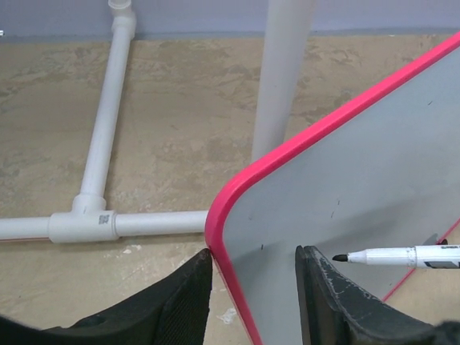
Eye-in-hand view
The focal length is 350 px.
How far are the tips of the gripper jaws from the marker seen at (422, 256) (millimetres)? About 68 mm from the marker seen at (422, 256).
